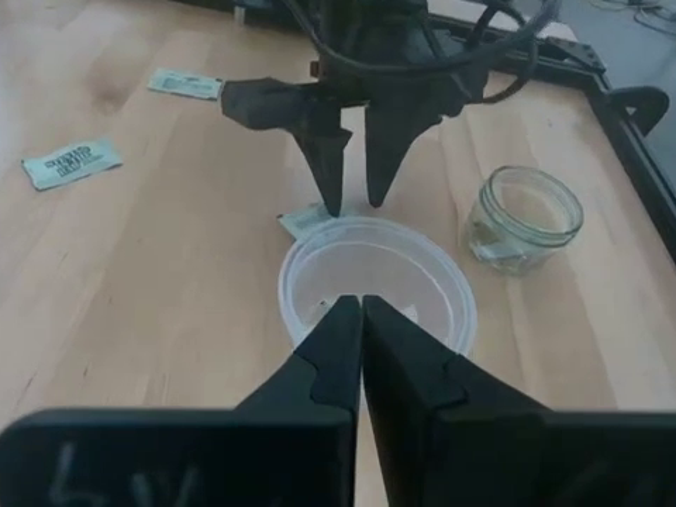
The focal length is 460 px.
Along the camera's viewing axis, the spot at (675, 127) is 2453 mm out.
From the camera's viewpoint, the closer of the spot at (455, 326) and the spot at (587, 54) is the spot at (455, 326).
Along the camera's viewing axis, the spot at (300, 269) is 252 mm out.
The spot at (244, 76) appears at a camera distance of 440 mm.
